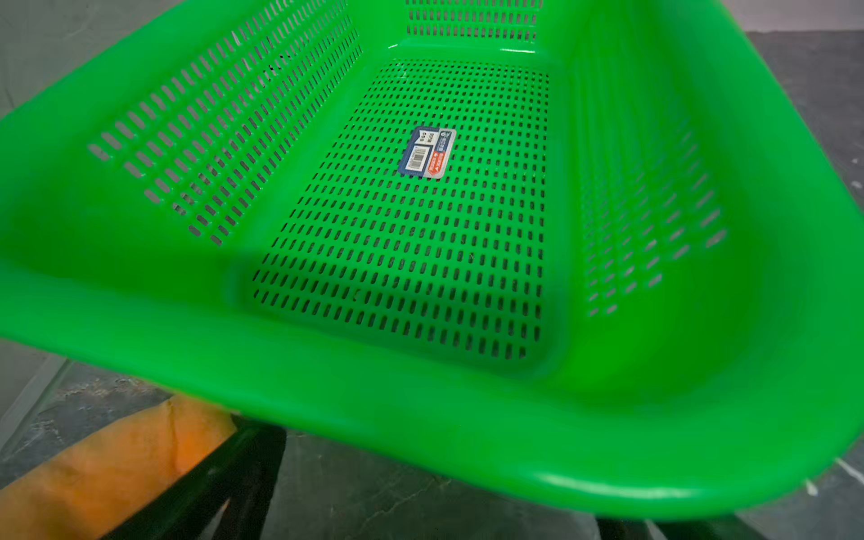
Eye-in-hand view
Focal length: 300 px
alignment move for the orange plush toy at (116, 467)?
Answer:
Left: 10.8 cm; down: 1.8 cm
